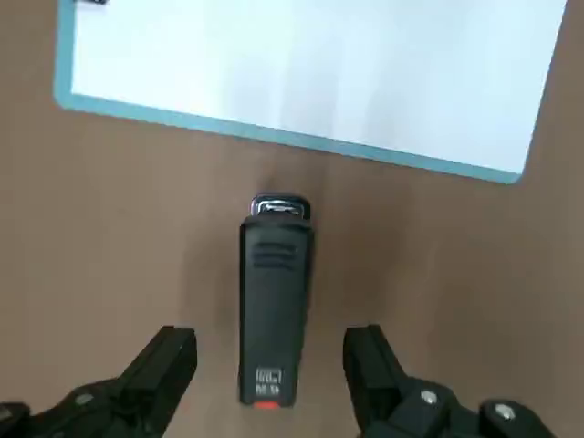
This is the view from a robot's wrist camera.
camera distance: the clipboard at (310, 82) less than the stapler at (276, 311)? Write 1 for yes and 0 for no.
0
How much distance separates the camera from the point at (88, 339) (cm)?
Around 24.4 cm.
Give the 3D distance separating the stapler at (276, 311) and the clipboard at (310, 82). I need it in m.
Around 0.142 m, point to point.
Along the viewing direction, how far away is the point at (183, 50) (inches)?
Somewhere near 8.5 in.
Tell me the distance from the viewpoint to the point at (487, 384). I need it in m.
Close to 0.259 m.
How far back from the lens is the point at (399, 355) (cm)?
25.4 cm, roughly.
